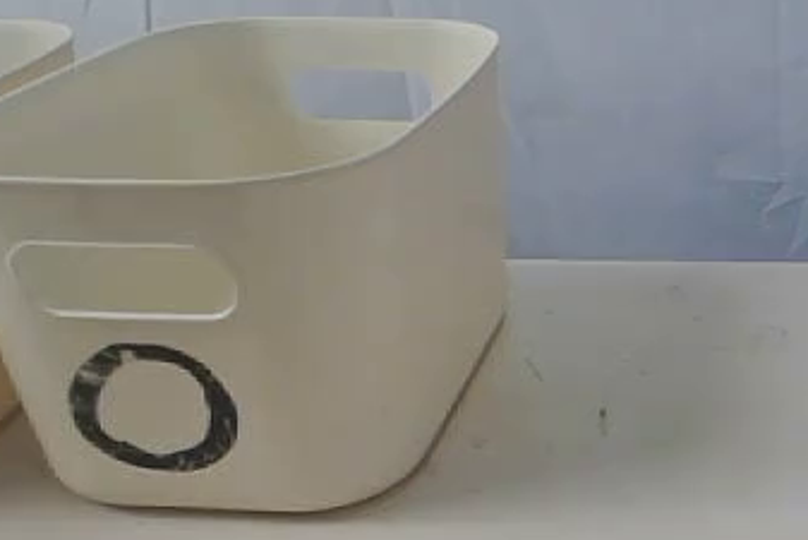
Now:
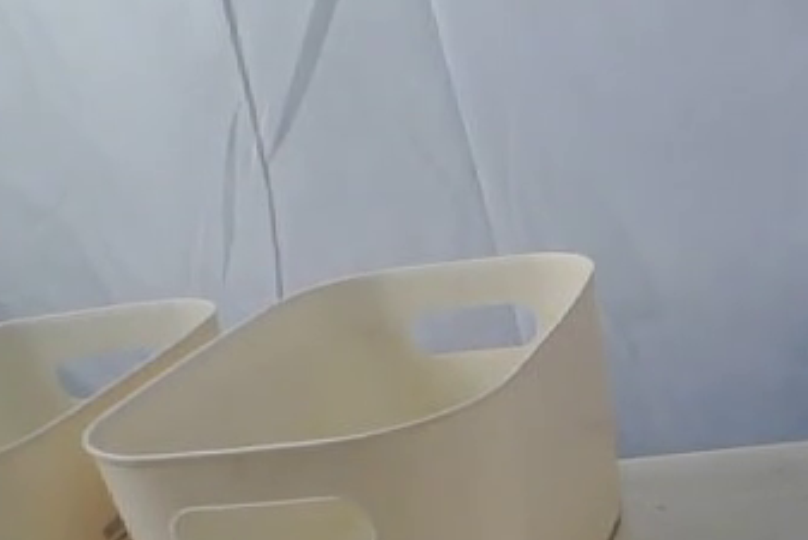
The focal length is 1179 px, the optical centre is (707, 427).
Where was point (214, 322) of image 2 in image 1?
[69, 49]
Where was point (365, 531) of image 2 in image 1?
[225, 288]
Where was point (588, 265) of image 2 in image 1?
[492, 38]
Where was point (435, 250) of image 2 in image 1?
[324, 9]
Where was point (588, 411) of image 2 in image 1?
[479, 197]
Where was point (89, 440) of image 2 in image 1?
out of view
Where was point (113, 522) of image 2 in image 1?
out of view
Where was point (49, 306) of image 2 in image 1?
out of view
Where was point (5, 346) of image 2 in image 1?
out of view
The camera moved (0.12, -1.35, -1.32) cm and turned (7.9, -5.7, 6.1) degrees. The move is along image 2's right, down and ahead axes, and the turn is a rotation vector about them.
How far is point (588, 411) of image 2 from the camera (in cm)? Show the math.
Same point in image 1: (479, 197)
Lens distortion: small
Corrected for the turn = (479, 197) rotated by (-7.9, 5.7, -6.1) degrees = (588, 383)
Parallax in y = 383 - 411 = -28 px
Pixels from centre = 383 - 427 = -44 px
Depth = (focal length · move down - pixels from centre · move ahead) / parallax = (1179 · (-1.35) - (-44) · (-1.32)) / (-28) = (-1591.65 - 58.08) / (-28) = -1649.73 / (-28) = 58.9 cm
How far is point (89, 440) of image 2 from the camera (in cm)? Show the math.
Same point in image 1: out of view, so can't triangulate
Depth ≈ 46.3 cm
